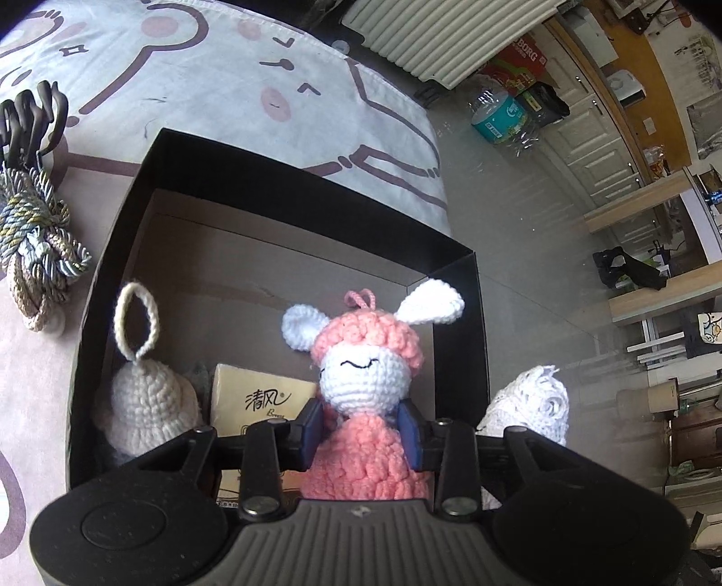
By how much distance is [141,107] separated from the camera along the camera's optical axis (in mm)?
167

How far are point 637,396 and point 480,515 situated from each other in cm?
221.9

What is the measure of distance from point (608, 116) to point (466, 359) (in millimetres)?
1706

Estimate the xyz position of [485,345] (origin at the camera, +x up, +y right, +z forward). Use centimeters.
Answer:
(-1.0, 7.5, 19.2)

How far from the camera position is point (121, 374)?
0.096 meters

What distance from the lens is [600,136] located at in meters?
1.143

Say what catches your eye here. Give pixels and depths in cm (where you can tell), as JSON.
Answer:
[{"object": "bear-print sheet", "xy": [226, 81], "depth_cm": 21.4}, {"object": "tissue pack", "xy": [262, 397], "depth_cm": 15.1}, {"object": "coiled rope tassel", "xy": [36, 244]}, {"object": "cream crochet bell", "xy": [145, 397], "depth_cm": 9.7}, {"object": "open black box", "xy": [289, 189], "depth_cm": 15.8}, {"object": "pink crochet bunny doll", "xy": [366, 361], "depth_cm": 14.2}]

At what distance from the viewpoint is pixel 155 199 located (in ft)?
0.485

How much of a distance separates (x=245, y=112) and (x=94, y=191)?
13.7 centimetres

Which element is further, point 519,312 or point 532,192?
point 532,192

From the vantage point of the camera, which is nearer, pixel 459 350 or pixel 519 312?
pixel 459 350

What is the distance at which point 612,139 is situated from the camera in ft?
3.711

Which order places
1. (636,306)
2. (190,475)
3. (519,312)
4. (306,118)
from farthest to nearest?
(636,306) → (519,312) → (306,118) → (190,475)

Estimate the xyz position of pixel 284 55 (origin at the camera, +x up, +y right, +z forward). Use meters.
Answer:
(0.287, -0.078, 0.259)

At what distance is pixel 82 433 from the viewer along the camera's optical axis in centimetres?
7.9

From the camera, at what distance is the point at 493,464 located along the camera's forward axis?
0.089 meters

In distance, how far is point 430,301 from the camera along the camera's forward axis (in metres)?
0.159

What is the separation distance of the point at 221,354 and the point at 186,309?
3.1 centimetres
